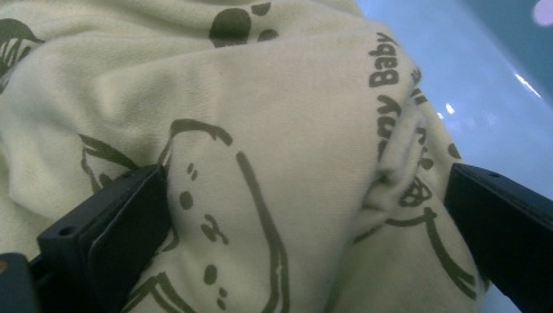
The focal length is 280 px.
distance camera to the spot at (50, 93) = 7.6 cm
viewer distance to the spot at (301, 150) = 6.4 cm
3D distance between the spot at (378, 167) and the spot at (398, 71) = 2.4 cm
the spot at (138, 125) camera depth = 7.7 cm
the spot at (61, 119) range from camera = 7.7 cm
spatial distance the spot at (61, 119) to the spot at (138, 125) = 2.1 cm
the spot at (301, 150) to the spot at (308, 232) dist = 1.8 cm
